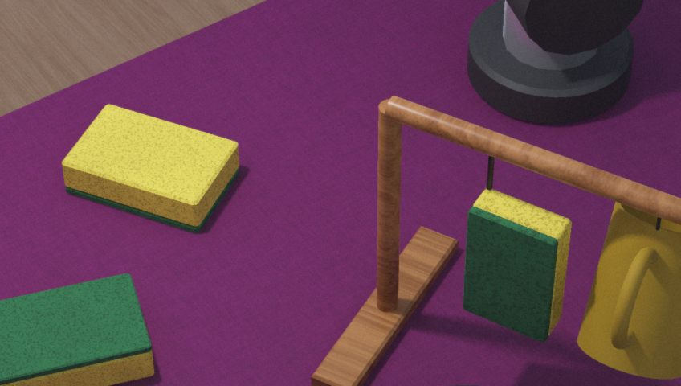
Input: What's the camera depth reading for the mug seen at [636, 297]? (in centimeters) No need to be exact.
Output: About 113cm.
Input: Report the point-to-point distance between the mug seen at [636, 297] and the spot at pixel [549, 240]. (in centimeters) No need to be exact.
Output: About 7cm.
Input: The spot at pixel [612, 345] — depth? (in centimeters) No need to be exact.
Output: About 117cm.
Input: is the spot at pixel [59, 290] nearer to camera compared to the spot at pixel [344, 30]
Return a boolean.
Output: True
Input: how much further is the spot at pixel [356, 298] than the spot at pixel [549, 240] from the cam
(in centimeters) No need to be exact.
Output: About 18cm.
